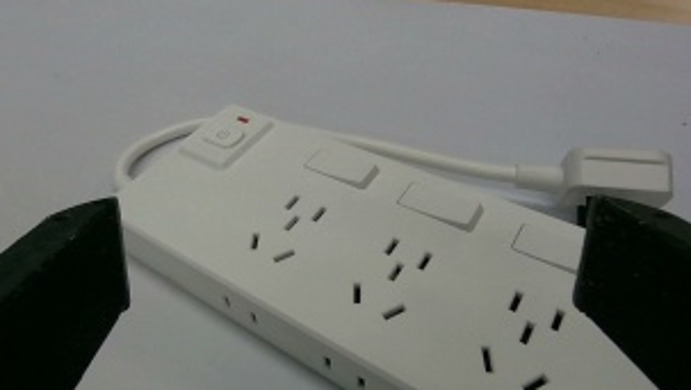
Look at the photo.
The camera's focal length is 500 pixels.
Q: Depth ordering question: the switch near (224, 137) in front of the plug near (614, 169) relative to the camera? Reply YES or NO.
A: NO
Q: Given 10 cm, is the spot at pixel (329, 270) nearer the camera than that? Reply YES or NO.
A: NO
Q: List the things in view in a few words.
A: power strip, white cable, plug, black gripper jaws
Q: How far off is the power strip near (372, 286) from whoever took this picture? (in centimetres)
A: 16.8
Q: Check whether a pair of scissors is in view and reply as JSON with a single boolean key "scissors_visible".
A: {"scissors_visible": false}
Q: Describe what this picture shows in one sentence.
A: A white power strip with switches, sockets and an attached cable and plug lies on a pale surface between two dark gripper jaws.
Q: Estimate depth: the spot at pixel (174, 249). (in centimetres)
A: 18.2
